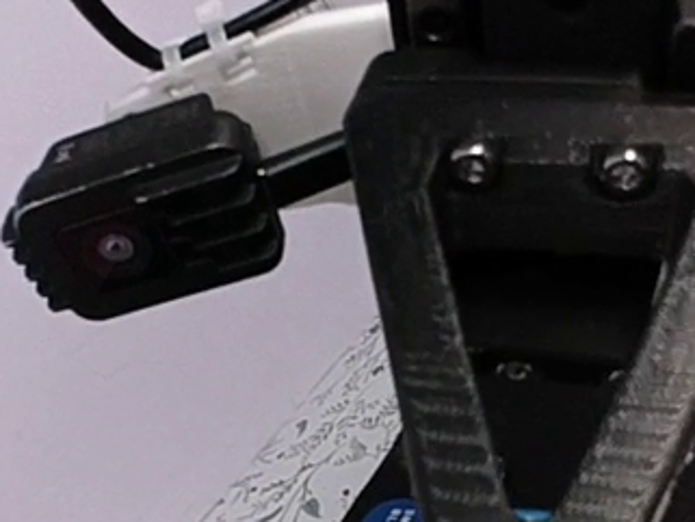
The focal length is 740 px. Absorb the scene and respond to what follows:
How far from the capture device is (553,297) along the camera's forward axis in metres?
0.109

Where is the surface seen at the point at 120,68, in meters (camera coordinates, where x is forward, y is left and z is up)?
(0.657, 0.215, 0.179)

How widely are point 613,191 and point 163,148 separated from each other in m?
0.081

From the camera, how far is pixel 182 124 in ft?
0.452

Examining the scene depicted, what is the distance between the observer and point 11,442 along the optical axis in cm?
53.3

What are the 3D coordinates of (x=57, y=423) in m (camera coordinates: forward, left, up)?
(0.562, 0.239, -0.129)

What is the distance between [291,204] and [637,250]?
7.2 cm

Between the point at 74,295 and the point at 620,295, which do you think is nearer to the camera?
the point at 620,295

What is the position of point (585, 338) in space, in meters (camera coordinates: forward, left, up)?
(0.104, -0.035, -0.011)

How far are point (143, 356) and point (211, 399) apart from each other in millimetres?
77

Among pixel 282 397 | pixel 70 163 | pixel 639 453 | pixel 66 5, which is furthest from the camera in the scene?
pixel 282 397

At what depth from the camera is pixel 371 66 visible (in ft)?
0.377

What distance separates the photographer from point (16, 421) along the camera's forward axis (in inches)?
21.26

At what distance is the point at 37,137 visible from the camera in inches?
23.35

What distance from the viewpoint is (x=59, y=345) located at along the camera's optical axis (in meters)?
0.576

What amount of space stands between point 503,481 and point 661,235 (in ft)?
0.140

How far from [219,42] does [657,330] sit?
0.332ft

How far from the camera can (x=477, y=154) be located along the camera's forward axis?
9.9 cm

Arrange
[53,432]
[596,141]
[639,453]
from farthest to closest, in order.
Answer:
1. [53,432]
2. [596,141]
3. [639,453]

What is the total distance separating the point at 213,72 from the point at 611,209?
8.5 cm

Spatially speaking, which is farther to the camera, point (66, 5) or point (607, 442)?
point (66, 5)

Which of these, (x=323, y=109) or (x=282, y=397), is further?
(x=282, y=397)

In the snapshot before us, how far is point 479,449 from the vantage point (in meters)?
0.080
